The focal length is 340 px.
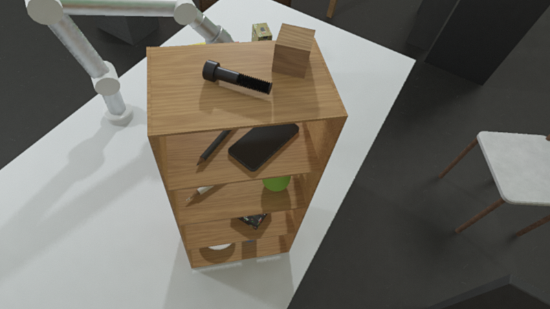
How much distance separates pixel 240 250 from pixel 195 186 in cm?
48.4

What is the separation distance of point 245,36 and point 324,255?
4.049 ft

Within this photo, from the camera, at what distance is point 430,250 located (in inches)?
78.61

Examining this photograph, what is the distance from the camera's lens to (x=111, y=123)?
122.6cm

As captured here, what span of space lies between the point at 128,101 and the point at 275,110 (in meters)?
0.943

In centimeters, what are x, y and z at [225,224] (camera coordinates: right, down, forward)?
(-13.3, 18.5, 89.8)

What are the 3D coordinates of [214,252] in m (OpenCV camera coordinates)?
(-0.180, 0.292, 1.010)

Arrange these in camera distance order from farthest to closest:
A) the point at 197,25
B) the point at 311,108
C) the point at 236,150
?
the point at 197,25
the point at 236,150
the point at 311,108

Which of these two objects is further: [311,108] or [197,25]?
[197,25]

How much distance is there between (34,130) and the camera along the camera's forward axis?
2161mm

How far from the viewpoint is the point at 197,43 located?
148.1 centimetres

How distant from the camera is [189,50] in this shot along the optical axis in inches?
22.26

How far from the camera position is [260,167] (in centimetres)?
63.7

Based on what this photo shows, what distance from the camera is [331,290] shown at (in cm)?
180.6

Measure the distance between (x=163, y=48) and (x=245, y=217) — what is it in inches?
19.03

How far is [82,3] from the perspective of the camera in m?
0.887

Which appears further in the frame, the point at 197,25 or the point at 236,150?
the point at 197,25

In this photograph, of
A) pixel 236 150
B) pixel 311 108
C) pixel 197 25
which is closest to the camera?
pixel 311 108

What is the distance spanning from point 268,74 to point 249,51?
62mm

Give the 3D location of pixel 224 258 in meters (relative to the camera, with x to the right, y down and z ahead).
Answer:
(-0.150, 0.308, 1.003)

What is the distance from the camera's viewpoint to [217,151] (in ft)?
2.122

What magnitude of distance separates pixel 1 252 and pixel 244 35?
4.086 feet
